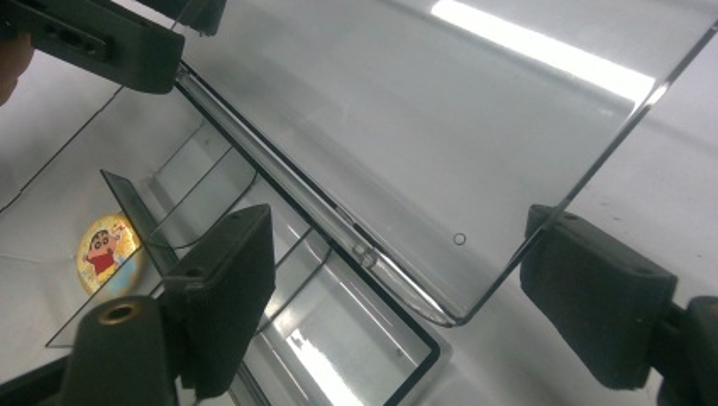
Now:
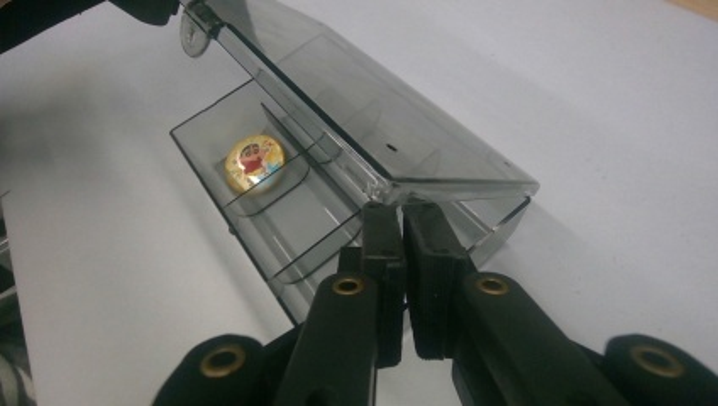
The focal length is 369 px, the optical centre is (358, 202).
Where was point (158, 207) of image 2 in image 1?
[18, 324]
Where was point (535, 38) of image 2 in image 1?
out of view
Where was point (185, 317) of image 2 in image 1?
out of view
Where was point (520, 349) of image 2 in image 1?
on the gripper
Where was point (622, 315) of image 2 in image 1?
out of view
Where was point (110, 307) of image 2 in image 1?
out of view
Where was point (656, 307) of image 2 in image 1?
out of view
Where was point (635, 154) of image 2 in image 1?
[676, 164]
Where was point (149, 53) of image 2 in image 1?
[27, 104]
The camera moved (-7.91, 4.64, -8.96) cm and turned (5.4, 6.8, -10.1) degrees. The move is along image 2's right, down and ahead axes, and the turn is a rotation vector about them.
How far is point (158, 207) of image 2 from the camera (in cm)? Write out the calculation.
Match in image 1: (18, 324)
Lens distortion: small
Corrected for the turn = (18, 324) rotated by (-5.4, -6.8, 10.1) degrees = (-110, 306)
Shift in x = -110 - 158 = -268 px
Pixels from centre = -110 - 358 = -468 px
Depth = (focal length * move right - pixels from centre * move ahead) / shift = (369 * (-7.91) - (-468) * (-8.96)) / (-268) = (-2918.79 - 4193.28) / (-268) = -7112.07 / (-268) = 26.5 cm
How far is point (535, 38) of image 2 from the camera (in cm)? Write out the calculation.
Match in image 1: out of view, so can't triangulate
Depth ≈ 28.5 cm
